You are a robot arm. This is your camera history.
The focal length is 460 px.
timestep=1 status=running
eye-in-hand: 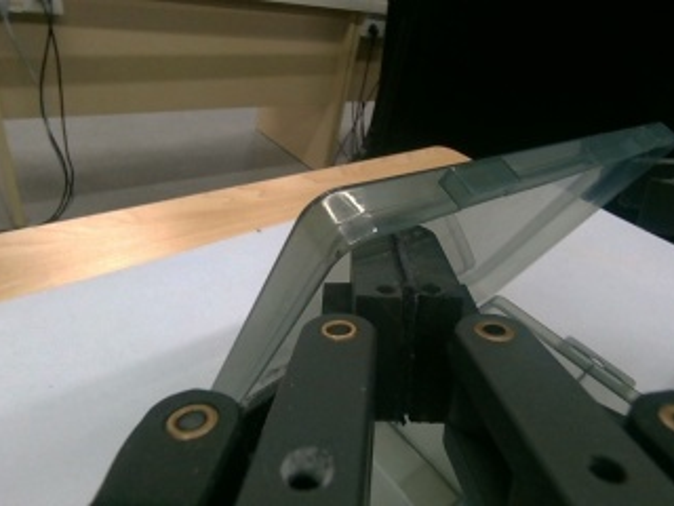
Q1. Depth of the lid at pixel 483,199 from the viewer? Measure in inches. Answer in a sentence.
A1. Looking through the camera, the lid at pixel 483,199 is about 4.3 inches away.

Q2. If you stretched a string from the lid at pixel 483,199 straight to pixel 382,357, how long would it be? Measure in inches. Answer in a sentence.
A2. The lid at pixel 483,199 and pixel 382,357 are 2.0 inches apart.

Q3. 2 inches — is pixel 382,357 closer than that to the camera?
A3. no

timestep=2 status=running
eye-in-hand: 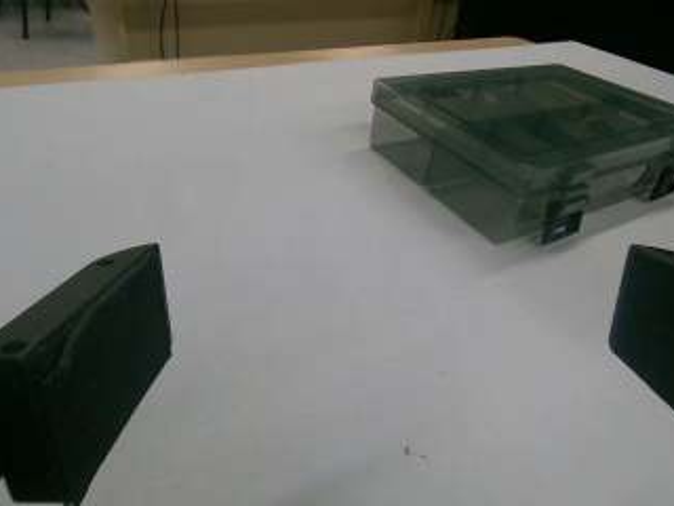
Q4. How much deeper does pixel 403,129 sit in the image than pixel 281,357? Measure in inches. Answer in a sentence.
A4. The camera's distance to pixel 403,129 is greater than its distance to pixel 281,357 by 4.2 inches.

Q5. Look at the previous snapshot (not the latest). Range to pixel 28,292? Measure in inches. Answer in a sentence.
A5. Judging by eye, pixel 28,292 is 11.6 inches from the camera.

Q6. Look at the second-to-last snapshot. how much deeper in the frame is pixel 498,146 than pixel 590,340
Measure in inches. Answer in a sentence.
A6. Measured from the camera, pixel 498,146 sits behind pixel 590,340 by 31.5 inches.

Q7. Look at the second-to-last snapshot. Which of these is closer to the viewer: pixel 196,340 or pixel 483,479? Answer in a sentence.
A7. From the camera's viewpoint, the closer of pixel 196,340 and pixel 483,479 is pixel 483,479.

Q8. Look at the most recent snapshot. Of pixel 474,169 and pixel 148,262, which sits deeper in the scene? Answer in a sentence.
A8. Depth comparison of pixel 474,169 and pixel 148,262: the farther is pixel 474,169.

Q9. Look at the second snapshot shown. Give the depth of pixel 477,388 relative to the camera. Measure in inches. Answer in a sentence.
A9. From where the picture was taken, pixel 477,388 is about 6.8 inches away.

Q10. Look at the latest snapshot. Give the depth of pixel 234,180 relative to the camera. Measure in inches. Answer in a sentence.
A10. Relative to the camera, pixel 234,180 sits at a depth of 10.6 inches.

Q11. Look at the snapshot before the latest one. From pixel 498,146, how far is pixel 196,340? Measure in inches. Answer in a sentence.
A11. Measured point to point, pixel 498,146 and pixel 196,340 are 41.0 inches apart.

